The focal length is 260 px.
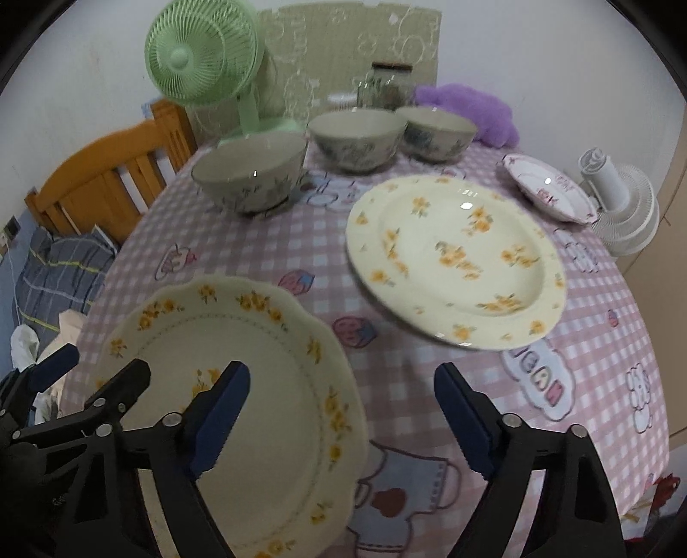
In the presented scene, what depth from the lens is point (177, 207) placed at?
1.017 feet

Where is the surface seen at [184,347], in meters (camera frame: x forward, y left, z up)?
(0.184, 0.126, -0.043)

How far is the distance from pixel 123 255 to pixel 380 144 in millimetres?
352

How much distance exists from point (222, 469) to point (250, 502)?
0.03 meters

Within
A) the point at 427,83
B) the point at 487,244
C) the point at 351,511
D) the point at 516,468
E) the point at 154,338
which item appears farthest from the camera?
the point at 427,83

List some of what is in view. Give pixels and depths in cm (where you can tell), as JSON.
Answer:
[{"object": "pink checked tablecloth", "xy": [600, 326]}, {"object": "purple plush", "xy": [467, 107], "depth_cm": 36.3}, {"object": "glass jar", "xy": [386, 86]}, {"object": "white fan", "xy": [622, 206]}, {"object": "green fan", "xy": [206, 56]}, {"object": "larger round flowered plate", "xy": [454, 253], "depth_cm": 22.6}]

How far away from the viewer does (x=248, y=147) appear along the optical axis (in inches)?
10.71

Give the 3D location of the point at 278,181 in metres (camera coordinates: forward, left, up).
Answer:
(0.223, 0.057, 0.104)

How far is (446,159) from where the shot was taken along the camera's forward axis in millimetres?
329

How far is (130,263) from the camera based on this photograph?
250 millimetres

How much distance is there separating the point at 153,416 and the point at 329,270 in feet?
0.64

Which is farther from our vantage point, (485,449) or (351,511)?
(351,511)

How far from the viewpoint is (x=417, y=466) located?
134 millimetres

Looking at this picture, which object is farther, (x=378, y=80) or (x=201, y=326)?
(x=378, y=80)

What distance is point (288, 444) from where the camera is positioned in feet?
0.48

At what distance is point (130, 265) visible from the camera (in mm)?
249

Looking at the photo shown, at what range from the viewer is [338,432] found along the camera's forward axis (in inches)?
5.06

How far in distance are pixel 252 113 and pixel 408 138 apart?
0.28 meters
